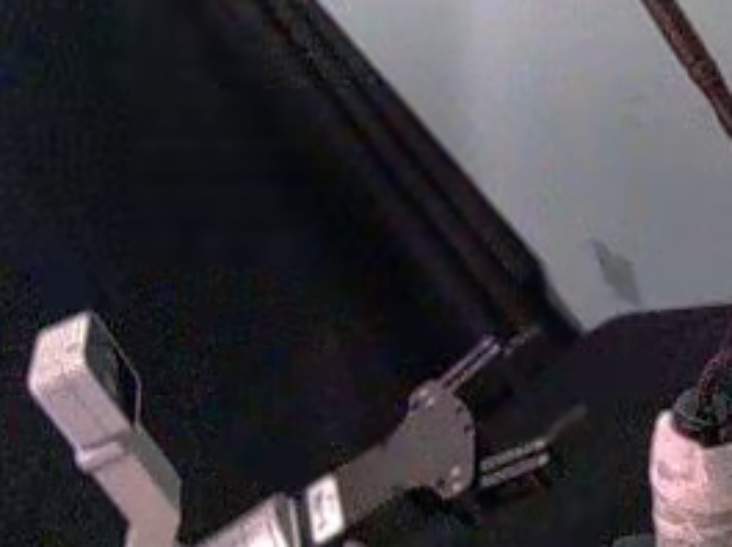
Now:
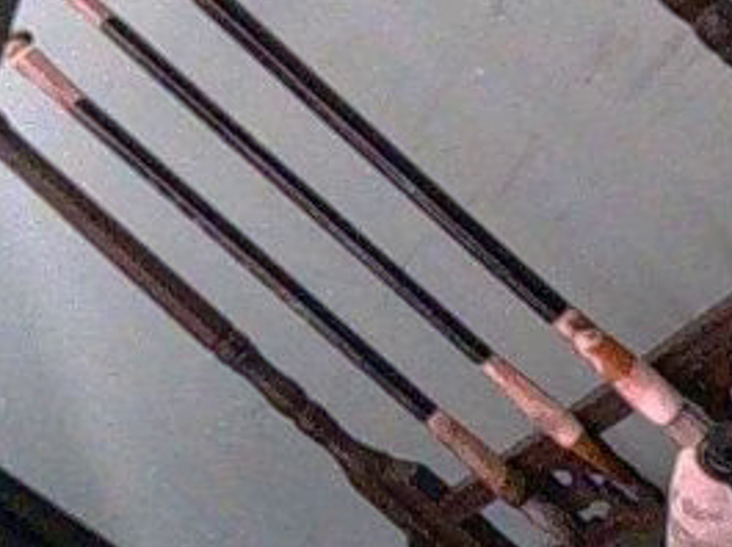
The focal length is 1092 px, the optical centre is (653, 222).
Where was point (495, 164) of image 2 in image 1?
out of view
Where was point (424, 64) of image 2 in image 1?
out of view
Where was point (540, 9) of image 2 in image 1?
out of view
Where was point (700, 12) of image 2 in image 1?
out of view
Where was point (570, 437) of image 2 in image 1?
out of view
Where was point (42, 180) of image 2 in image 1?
out of view
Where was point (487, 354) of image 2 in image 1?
out of view
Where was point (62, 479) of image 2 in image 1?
[436, 103]
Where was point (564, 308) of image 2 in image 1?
out of view
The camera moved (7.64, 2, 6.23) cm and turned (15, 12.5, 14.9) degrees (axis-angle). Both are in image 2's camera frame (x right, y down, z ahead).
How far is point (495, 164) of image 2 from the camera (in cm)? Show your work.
Same point in image 1: out of view, so can't triangulate
Estimated depth ~ 47.5 cm
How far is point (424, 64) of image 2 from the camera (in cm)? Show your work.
Same point in image 1: out of view, so can't triangulate
Estimated depth ~ 45.5 cm
